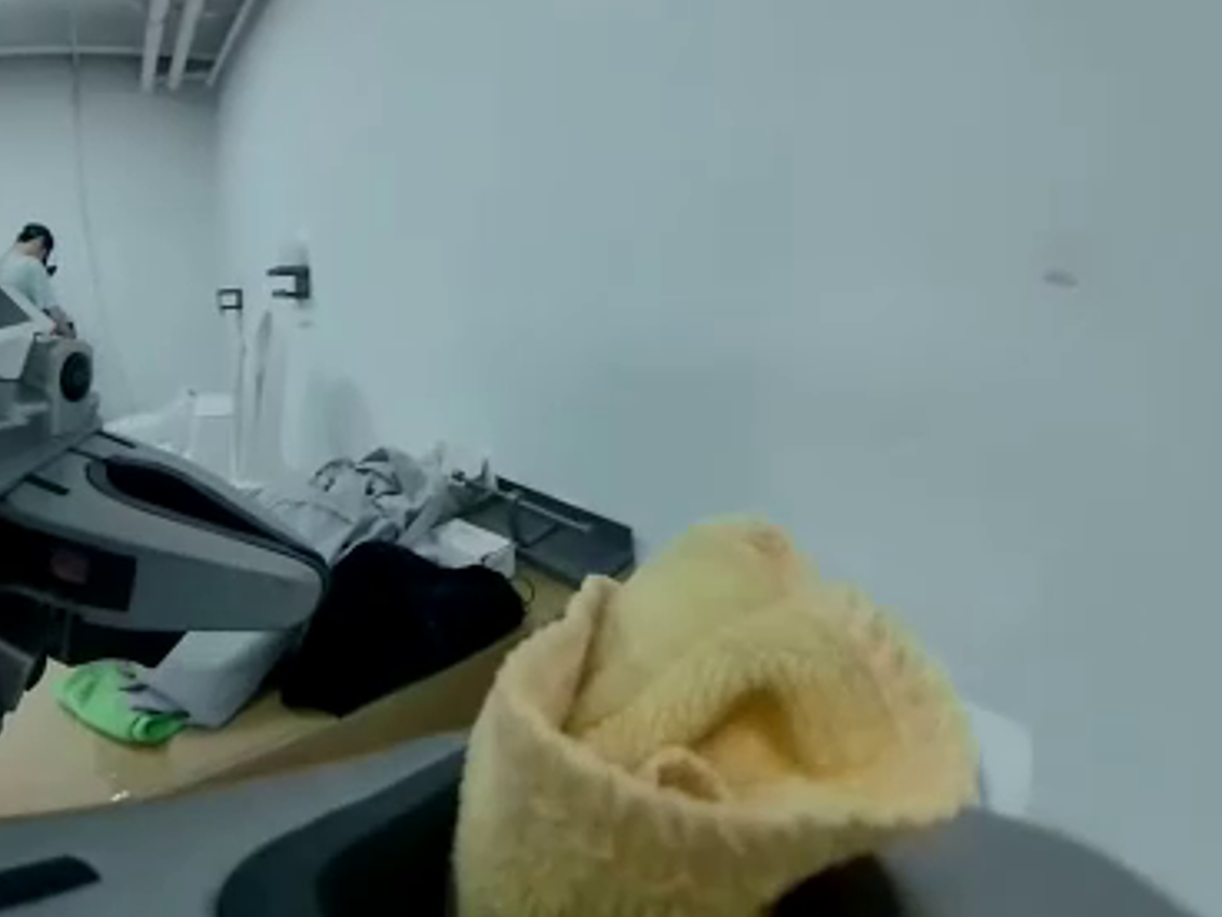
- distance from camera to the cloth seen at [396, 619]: 43.1 cm.
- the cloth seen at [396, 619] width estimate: 12.8 cm.
